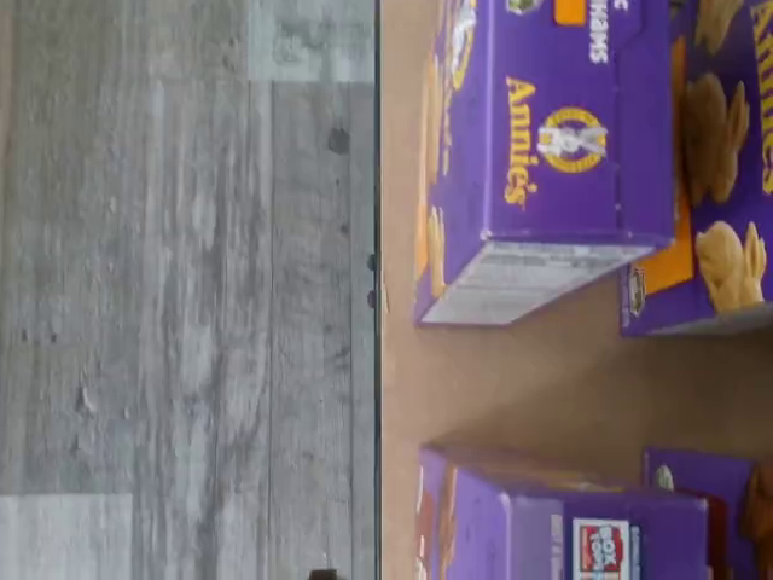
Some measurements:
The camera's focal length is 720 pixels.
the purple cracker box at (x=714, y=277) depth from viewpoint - 0.278 m.
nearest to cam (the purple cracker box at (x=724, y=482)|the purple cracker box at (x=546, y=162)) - The purple cracker box at (x=546, y=162).
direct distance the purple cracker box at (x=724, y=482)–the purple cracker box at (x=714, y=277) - 0.079 m.
